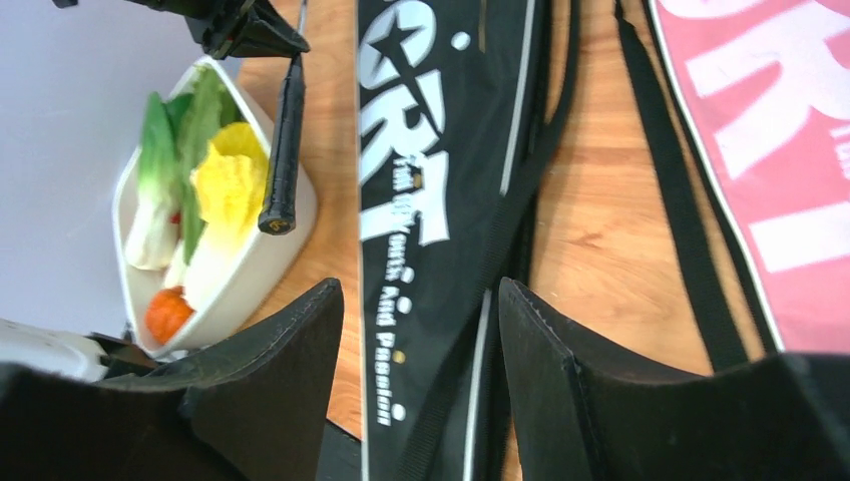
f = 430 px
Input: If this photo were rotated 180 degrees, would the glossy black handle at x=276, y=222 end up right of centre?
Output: yes
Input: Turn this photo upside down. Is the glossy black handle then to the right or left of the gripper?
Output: right
